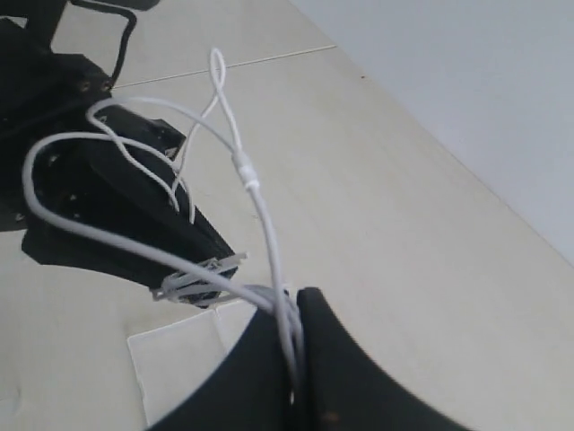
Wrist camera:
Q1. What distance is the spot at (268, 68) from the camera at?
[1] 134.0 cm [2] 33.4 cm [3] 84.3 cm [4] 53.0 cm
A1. 3

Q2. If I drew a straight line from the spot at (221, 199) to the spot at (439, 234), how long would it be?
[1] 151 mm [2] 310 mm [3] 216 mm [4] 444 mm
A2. 2

